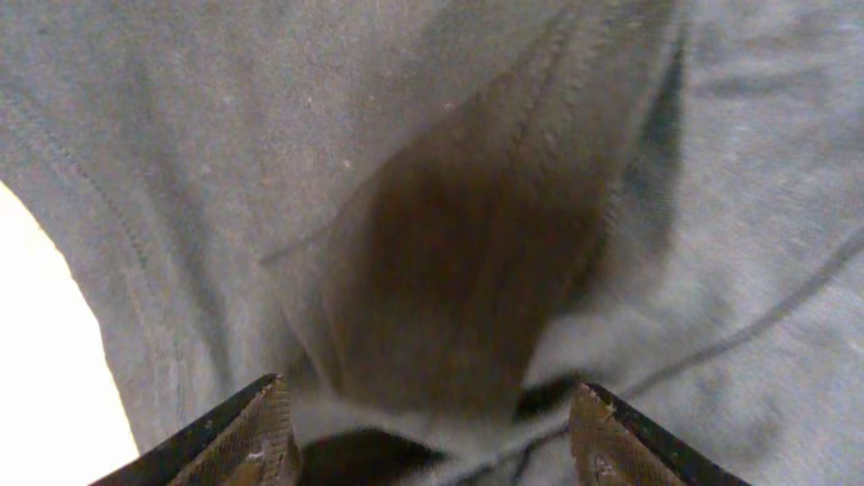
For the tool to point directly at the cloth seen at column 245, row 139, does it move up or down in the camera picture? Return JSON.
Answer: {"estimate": "up"}
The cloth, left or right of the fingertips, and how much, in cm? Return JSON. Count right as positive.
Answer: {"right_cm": -5.2}
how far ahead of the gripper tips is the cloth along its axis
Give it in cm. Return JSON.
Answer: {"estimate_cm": 5.2}
